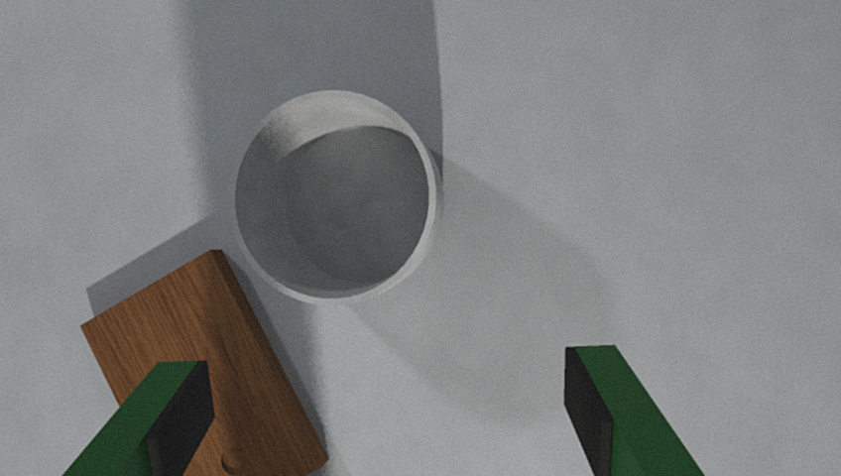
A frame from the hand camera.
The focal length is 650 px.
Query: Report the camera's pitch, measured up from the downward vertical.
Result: approximately 9 deg
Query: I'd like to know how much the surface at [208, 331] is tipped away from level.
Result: approximately 0 deg
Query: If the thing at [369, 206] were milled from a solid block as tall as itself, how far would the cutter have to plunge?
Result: approximately 0.075 meters
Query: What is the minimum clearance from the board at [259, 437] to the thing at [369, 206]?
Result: approximately 0.051 meters
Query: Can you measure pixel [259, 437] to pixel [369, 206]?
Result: approximately 0.192 meters
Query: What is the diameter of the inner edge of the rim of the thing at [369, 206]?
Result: approximately 0.128 meters
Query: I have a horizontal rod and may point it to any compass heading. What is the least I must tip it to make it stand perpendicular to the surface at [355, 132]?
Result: approximately 89 deg
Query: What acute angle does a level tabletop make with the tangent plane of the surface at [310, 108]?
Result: approximately 89 deg
